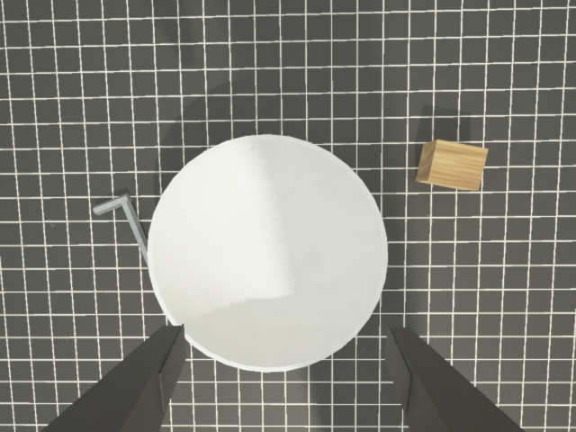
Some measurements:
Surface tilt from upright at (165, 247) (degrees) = 31
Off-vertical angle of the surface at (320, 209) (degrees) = 56
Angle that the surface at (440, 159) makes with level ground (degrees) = 0
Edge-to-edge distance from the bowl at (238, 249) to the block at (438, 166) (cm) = 4.2
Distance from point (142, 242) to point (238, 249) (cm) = 7.0
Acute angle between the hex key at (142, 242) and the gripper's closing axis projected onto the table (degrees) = 69
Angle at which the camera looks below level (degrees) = 85
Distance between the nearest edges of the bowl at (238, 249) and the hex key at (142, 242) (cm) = 2.7
